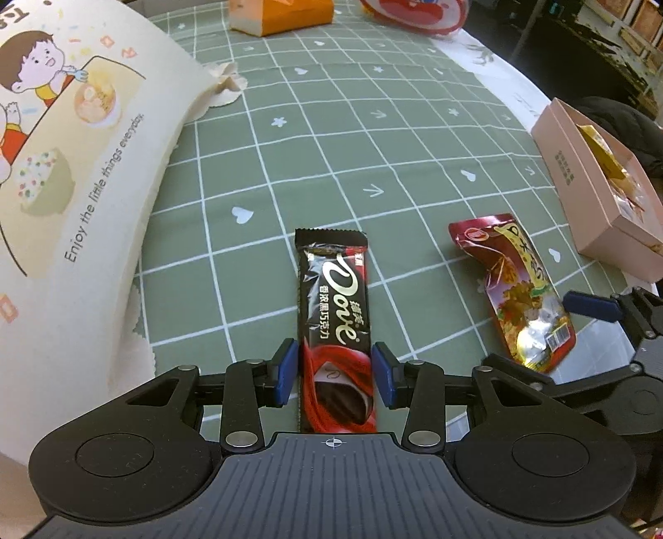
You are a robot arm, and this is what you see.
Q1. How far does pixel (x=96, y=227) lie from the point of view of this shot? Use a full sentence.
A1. The camera depth at pixel (x=96, y=227) is 134 mm.

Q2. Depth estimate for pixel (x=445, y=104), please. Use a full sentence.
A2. Relative to the camera, pixel (x=445, y=104) sits at a depth of 310 mm.

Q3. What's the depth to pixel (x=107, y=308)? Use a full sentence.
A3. The range from the camera to pixel (x=107, y=308) is 134 mm.

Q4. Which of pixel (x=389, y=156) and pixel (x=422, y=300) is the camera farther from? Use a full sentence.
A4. Looking at pixel (x=389, y=156) and pixel (x=422, y=300), the one further back is pixel (x=389, y=156).

